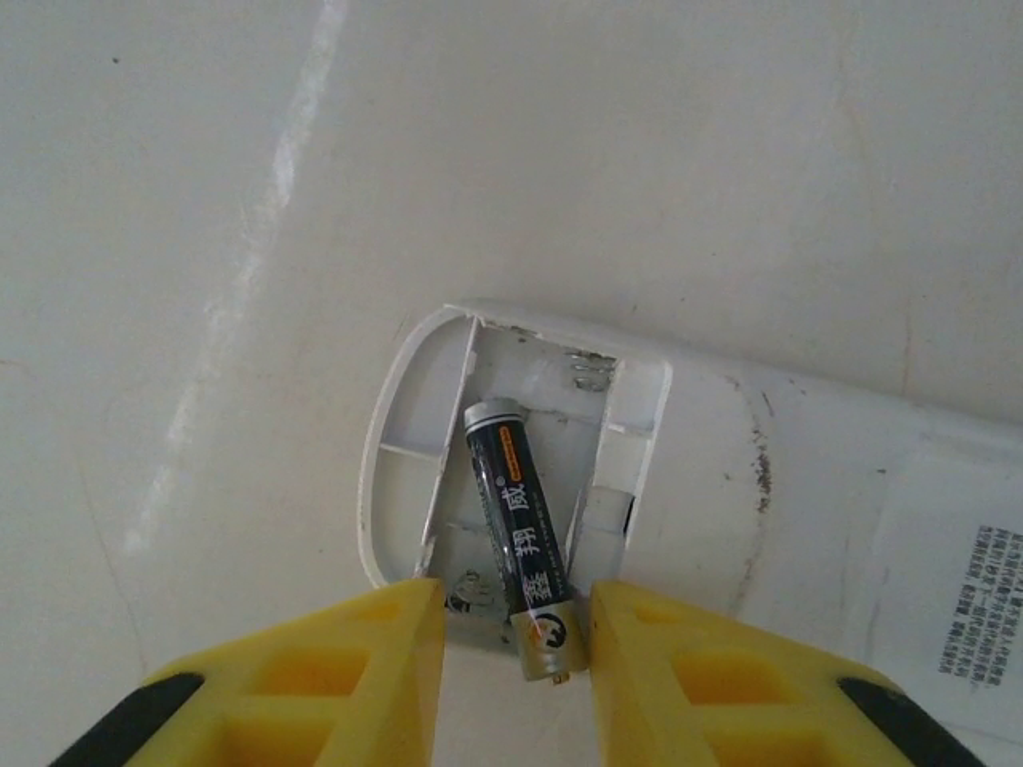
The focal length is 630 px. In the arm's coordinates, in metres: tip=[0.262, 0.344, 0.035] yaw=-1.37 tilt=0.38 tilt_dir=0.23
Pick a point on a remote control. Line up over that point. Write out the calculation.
Remote control: pixel (800, 480)
Where the gripper would land: (517, 607)
Offset right in the image: about 0.042 m
Offset up in the image: about 0.020 m
Image right, in the arm's axes = (cos(yaw), sin(yaw)) = (cos(-1.37), sin(-1.37)) = (0.199, -0.980)
Image up, in the arm's axes = (-sin(yaw), cos(yaw)) = (0.980, 0.199)
Move = offset right * image right + offset up * image up = 0.042 * (0.199, -0.980) + 0.020 * (0.980, 0.199) = (0.028, -0.037) m
New position = tip + move = (0.262, 0.344) + (0.028, -0.037) = (0.290, 0.307) m
Distance to move = sqrt(0.028^2 + (-0.037)^2) = 0.046 m
Already lined up (within 0.02 m)? 0.046 >= 0.02, so no
